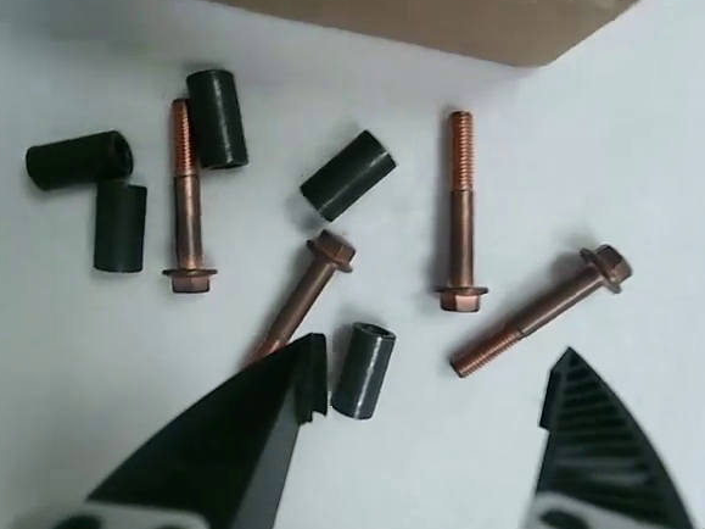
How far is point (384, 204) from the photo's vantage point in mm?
206

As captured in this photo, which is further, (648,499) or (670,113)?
(670,113)

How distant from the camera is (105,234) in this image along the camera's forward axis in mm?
202

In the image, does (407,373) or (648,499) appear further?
(407,373)

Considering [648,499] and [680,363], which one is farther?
[680,363]

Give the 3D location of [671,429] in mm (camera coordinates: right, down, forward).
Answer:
(122, 63, 209)

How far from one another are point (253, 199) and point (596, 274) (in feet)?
0.42

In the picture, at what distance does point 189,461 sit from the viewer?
0.09m

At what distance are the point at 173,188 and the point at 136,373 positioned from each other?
74mm

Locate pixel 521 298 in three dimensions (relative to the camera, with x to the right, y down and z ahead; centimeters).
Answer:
(6.4, 1.3, 20.7)

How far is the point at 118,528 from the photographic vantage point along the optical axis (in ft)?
0.24

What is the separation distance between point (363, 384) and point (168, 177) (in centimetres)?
10.7

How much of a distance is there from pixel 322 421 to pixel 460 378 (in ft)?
0.19

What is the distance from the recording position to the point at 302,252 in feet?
0.69

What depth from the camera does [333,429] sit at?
0.21m

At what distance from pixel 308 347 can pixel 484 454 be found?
0.12 metres

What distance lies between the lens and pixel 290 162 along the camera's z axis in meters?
0.21

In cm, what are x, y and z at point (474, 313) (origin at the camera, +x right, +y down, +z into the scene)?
(4.6, 1.9, 20.8)

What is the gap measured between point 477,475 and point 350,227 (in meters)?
0.11

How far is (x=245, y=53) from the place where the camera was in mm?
203

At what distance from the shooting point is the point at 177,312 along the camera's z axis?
0.701ft
